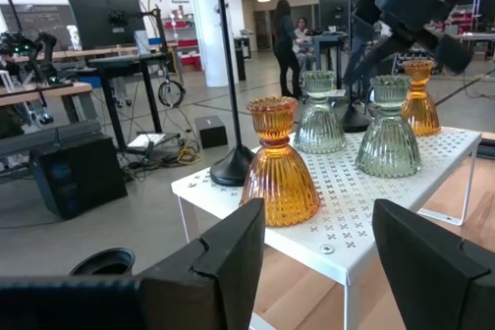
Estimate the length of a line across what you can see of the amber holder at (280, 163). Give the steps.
True size ≈ 10.3 cm
Edge pixels: (255, 99), (286, 226)
Size in the image = √((286 - 255)² + (226 - 99)²) = 131 px
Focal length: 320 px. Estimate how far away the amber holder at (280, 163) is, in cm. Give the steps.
Depth = focal length × true size / size in the image = 320 × 10.3 / 131 = 25.2 cm
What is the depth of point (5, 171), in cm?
221.1
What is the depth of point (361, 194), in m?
0.302
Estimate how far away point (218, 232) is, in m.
0.078
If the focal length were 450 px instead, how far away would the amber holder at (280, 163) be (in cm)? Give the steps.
Depth = focal length × true size / size in the image = 450 × 10.3 / 131 = 35.4 cm
